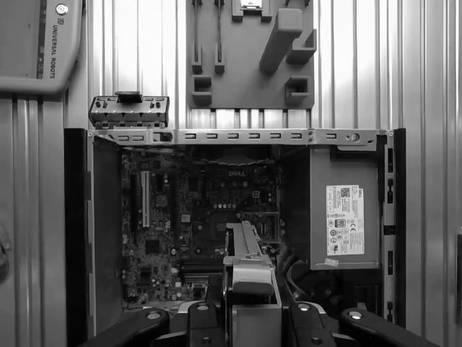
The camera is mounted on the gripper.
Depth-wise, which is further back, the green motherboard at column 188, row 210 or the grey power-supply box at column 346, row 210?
the green motherboard
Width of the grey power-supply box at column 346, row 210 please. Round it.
8 cm
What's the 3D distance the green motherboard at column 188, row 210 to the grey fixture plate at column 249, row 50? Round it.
27 cm
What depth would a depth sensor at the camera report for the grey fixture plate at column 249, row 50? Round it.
46 cm
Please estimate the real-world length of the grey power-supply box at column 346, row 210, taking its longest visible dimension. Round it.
12 cm
